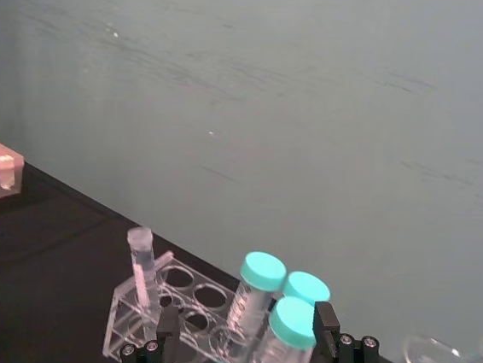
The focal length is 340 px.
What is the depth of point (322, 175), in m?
0.709
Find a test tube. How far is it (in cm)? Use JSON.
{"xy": [281, 354], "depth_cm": 22.2}
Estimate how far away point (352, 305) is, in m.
0.774
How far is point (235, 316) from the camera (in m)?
0.273
